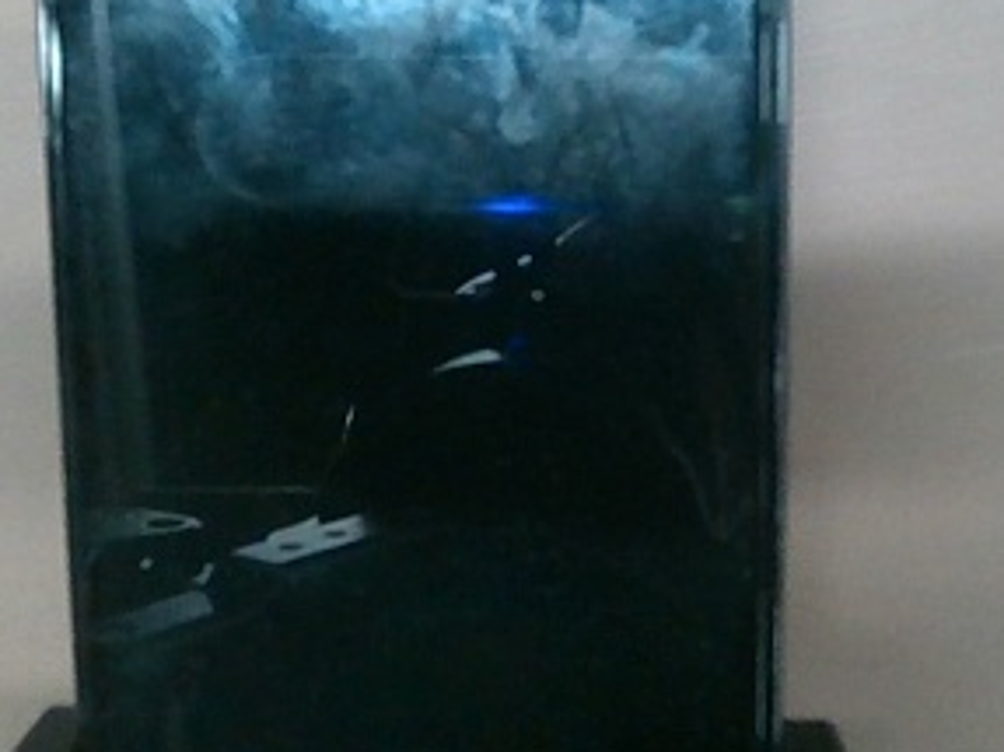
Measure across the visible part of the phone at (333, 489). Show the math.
True size ≈ 7.1 cm
Edge pixels: (68, 489), (778, 489)
Size in the image = 778 − 68 = 710 px
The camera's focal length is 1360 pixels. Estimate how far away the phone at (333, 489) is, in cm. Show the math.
Distance = focal length × true size ÷ size in the image = 1360 × 7.1 ÷ 710 = 13.6 cm
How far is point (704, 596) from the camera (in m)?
0.136
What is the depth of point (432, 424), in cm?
13.4
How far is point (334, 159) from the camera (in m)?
0.131
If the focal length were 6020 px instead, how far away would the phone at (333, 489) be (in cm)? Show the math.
Distance = focal length × true size ÷ size in the image = 6020 × 7.1 ÷ 710 = 60.2 cm
